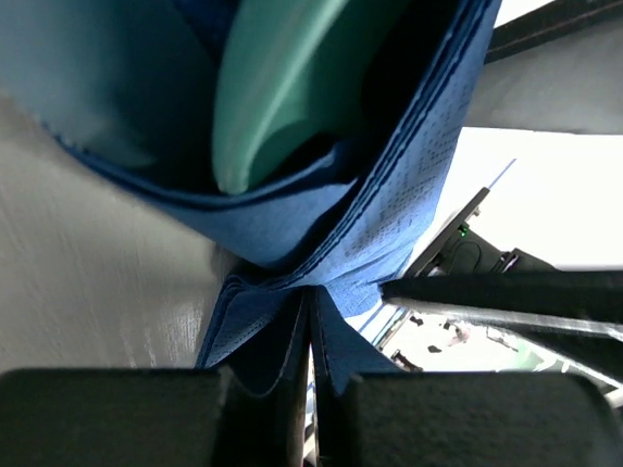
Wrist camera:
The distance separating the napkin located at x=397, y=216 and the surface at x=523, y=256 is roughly 42 cm.
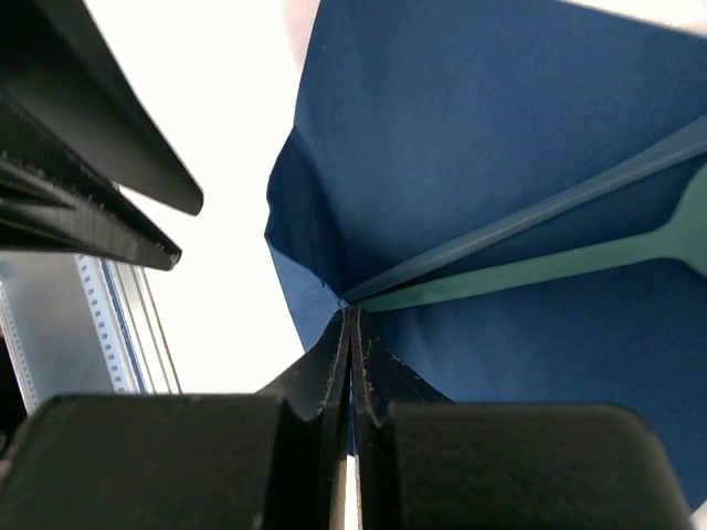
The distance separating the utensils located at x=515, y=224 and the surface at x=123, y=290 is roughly 34 cm.
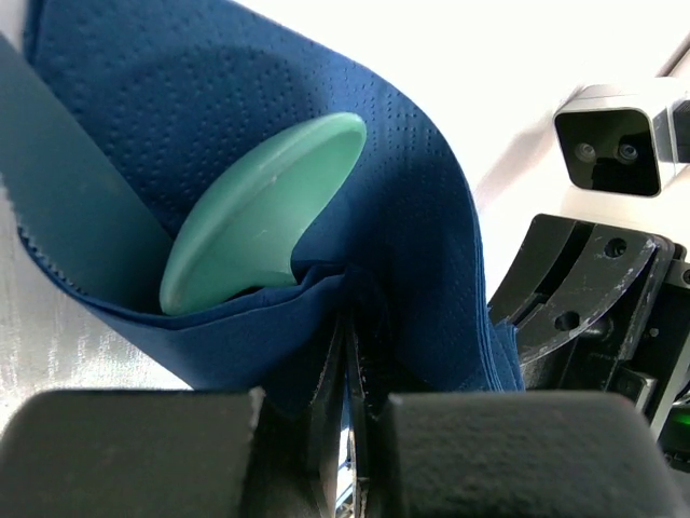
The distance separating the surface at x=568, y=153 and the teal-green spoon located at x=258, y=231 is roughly 17 cm.
